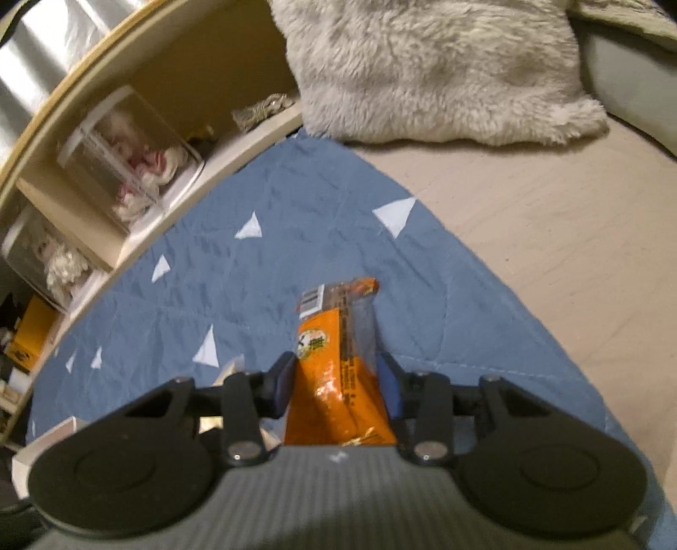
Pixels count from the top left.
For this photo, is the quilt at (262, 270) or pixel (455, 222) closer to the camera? Pixel (455, 222)
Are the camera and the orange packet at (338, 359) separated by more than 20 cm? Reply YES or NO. NO
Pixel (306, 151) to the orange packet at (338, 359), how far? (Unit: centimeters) Approx. 28 cm
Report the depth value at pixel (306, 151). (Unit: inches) Approx. 13 in
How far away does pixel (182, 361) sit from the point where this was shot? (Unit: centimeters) Approx. 26 cm
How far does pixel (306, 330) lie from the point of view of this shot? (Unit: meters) Approx. 0.15 m
